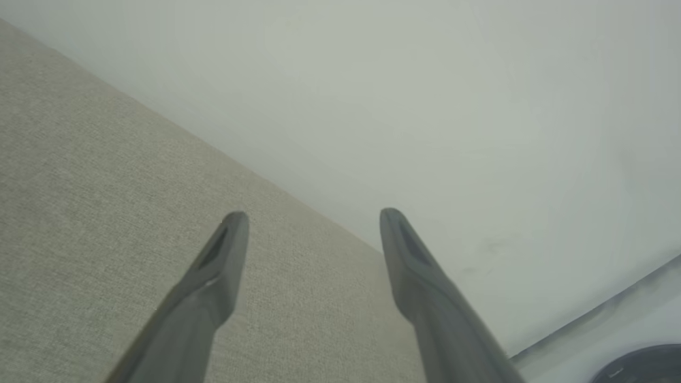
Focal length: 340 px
Find the distance between the spot at (564, 294) and the camera. Reply in plain English.
Looks like 1035mm.
I'm trying to figure out if the spot at (17, 150) or the spot at (222, 138) is closer to the camera. Which? Reply in plain English.
Pretty sure it's the spot at (17, 150).
What's the straight distance from the spot at (564, 294) over to the spot at (17, 150)? Reply in plain English.
The distance is about 1279mm.
Along the viewing direction, how far away is the spot at (458, 86)? Reply in plain English.
It's roughly 638mm from the lens.
What's the range from the camera to the spot at (430, 313)? Reply in plain English.
72mm or so.
What distance is there between the spot at (430, 313) and the spot at (222, 138)? Reply in plain English.
My estimate is 609mm.
Where along the depth axis is the spot at (54, 178), counting from the camera? Reply in plain English.
I'd say 229mm.
Find the distance between the spot at (584, 319) and the camera. Reply in plain English.
Approximately 1105mm.
